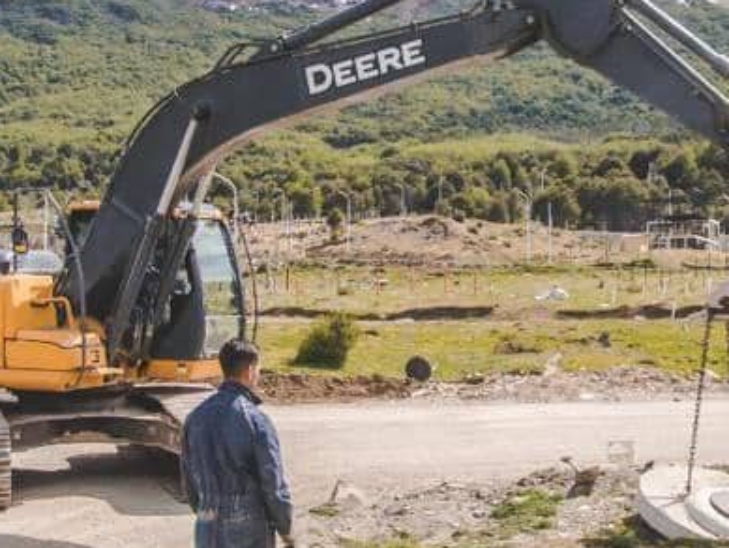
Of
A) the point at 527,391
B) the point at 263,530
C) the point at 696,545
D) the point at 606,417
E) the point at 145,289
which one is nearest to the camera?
the point at 263,530

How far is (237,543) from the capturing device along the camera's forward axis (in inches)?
336

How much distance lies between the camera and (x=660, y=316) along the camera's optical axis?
2225 inches

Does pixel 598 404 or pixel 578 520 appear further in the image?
pixel 598 404

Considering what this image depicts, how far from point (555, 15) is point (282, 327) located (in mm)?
35777

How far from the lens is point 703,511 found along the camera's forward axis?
43.7ft

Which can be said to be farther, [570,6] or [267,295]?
[267,295]

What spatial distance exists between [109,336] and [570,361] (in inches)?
805

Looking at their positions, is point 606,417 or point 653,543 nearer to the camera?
point 653,543

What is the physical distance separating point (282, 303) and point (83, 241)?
1906 inches

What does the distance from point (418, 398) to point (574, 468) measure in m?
10.3

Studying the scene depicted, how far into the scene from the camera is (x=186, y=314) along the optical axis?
55.6ft

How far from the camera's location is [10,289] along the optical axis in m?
15.9

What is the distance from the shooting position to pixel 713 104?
12.7m

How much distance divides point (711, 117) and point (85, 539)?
6.97 m

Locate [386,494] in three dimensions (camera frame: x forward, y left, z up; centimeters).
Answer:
(1645, -27, -246)

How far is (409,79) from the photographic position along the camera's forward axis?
46.5 feet

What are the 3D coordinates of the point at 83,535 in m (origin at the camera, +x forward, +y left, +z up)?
(14.15, 2.62, -2.45)

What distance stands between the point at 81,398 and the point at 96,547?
320cm

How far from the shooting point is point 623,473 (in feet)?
51.6

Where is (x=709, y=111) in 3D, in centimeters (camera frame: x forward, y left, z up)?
(1276, -309, 145)

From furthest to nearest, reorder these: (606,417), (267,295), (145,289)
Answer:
(267,295), (606,417), (145,289)

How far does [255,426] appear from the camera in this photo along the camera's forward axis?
27.9ft
